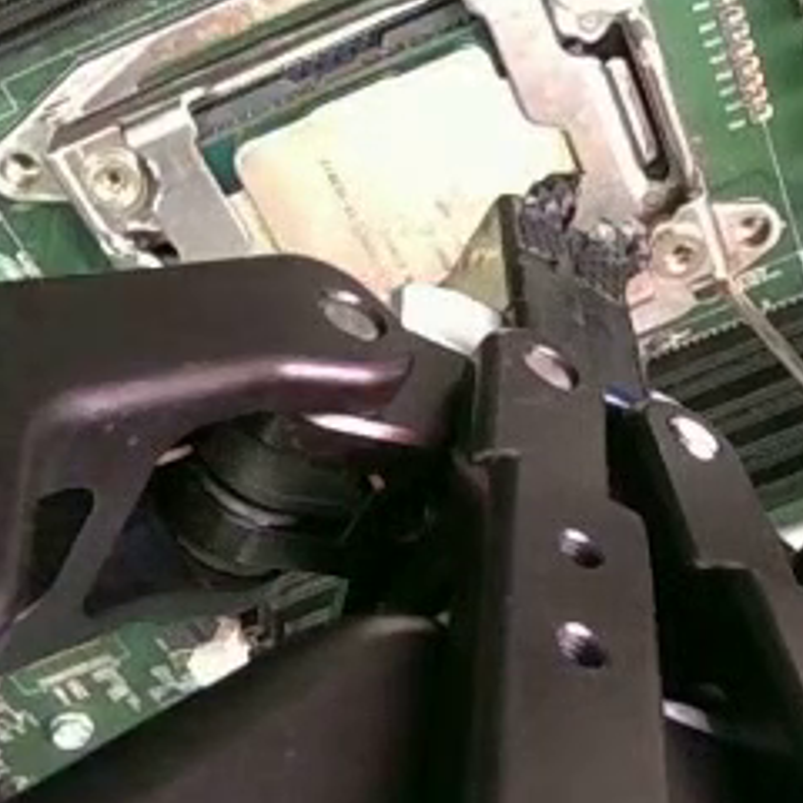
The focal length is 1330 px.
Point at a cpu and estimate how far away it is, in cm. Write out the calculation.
Position in the image: (373, 179)
Endpoints: (277, 242), (531, 121)
Size in pixels = sqrt((531 - 277)^2 + (242 - 121)^2) = 281 px
True size: about 4.0 cm
Depth = focal length * true size / size in pixels = 1330 * 4.0 / 281 = 18.9 cm
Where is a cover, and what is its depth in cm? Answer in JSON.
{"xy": [533, 41], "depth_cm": 17.8}
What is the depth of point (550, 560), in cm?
9.4
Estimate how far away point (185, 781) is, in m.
0.072
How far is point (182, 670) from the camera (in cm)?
24.3
